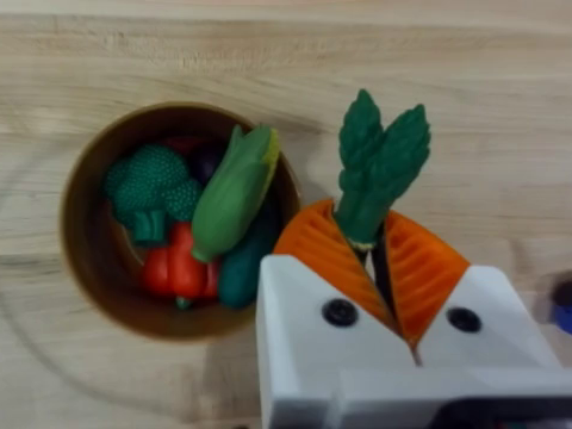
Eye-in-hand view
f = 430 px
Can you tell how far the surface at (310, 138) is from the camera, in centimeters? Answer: The z-distance from the camera to the surface at (310, 138) is 32.0 centimeters.
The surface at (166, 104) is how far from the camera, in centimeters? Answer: From the lens, the surface at (166, 104) is about 22.4 centimeters away.
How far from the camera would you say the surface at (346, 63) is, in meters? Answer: Relative to the camera, the surface at (346, 63) sits at a depth of 0.325 meters.
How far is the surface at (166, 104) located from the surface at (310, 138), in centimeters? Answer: The surface at (310, 138) lies at a distance from the surface at (166, 104) of about 12.5 centimeters.
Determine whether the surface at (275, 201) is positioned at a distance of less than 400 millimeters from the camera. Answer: Yes.
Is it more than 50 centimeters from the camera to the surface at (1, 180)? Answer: No.
